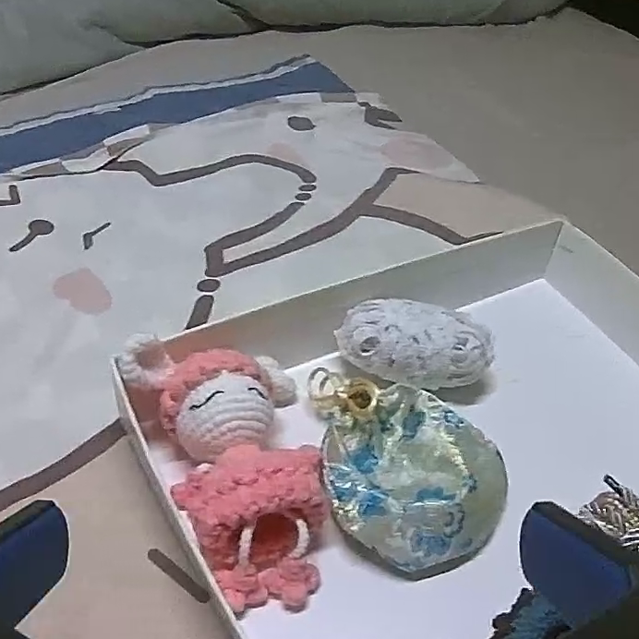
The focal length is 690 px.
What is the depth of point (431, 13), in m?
0.865
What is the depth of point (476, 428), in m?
0.333
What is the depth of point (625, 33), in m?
0.993
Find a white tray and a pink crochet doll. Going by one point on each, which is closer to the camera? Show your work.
White tray: pixel (600, 379), depth: about 40.5 cm
Pink crochet doll: pixel (257, 509), depth: about 27.0 cm
Depths: 27.0 < 40.5
Answer: pink crochet doll
